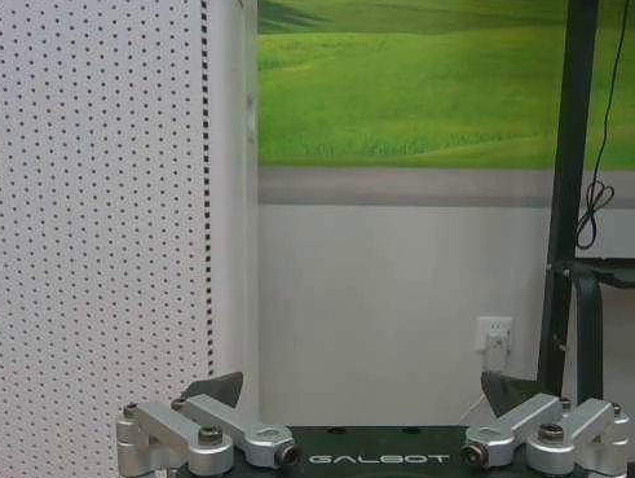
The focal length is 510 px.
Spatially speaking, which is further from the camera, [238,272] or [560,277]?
[560,277]

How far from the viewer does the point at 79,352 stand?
66.3 cm

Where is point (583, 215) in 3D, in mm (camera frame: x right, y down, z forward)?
(569, -49, 1068)

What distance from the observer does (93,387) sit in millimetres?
668

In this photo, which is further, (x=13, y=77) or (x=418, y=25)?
(x=418, y=25)

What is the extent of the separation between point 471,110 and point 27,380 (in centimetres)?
95.9

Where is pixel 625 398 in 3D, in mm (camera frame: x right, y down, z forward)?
(739, 382, 1172)

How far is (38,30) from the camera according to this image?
61.8 centimetres

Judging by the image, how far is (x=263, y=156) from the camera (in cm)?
114.1

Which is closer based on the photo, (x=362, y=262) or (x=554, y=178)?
(x=554, y=178)

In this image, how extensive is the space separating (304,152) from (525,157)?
48.8 cm

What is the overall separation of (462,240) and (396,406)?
1.391 ft

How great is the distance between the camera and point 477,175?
1.127m

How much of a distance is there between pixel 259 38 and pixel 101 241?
64.6cm

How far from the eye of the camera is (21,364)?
2.190ft

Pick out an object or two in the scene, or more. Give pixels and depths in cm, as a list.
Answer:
- appliance [65, 206]: 64.2 cm

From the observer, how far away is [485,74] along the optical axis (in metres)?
1.102

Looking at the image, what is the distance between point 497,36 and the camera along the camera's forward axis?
1092mm
